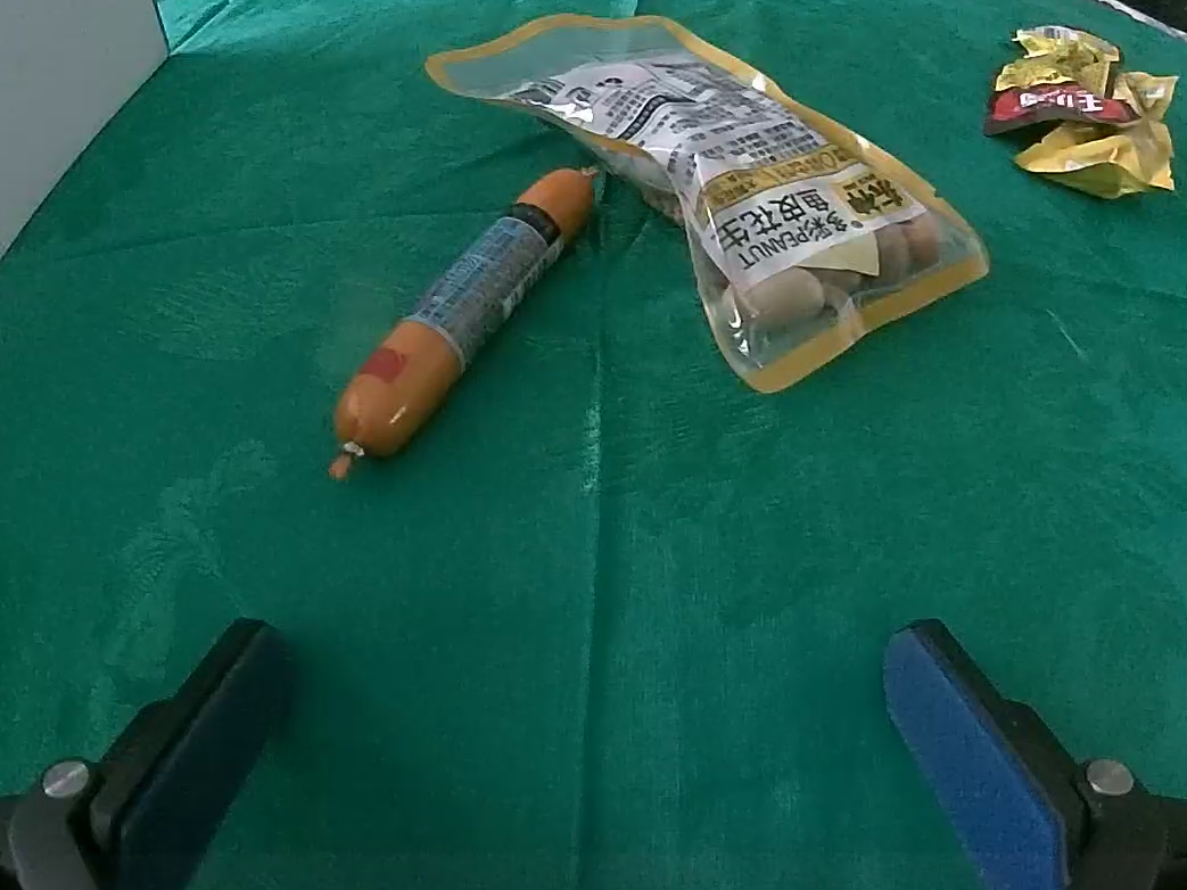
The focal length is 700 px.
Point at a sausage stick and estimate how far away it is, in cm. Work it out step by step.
Location: (459, 310)
Edges: (426, 293), (485, 343)
Apparent span = √((485 − 426)² + (343 − 293)²) = 77 px
True span ≈ 1.6 cm
Distance from the camera = focal length × true span / apparent span = 700 × 1.6 / 77 = 14.5 cm
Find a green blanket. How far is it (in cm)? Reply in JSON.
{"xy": [687, 553], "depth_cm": 12.3}
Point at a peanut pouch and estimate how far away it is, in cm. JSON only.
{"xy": [733, 189], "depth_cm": 14.9}
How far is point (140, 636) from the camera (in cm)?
11.1
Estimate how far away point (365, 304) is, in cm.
16.1
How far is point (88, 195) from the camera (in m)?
0.200
